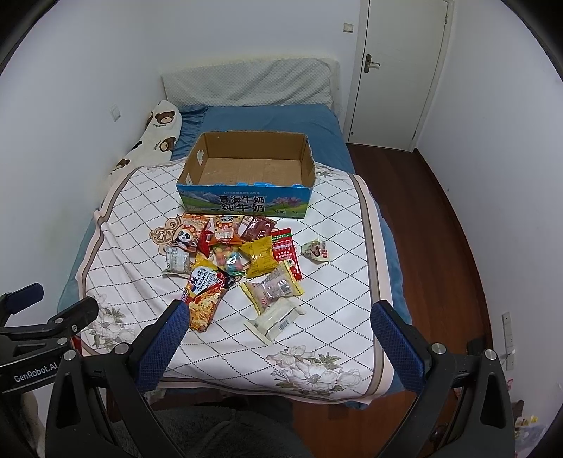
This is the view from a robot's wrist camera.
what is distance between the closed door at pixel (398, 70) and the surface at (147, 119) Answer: 222 cm
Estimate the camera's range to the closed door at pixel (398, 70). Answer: 130 cm
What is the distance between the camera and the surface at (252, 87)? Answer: 153 cm
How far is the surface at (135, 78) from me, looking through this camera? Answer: 103 cm
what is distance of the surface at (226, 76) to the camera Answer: 144 cm
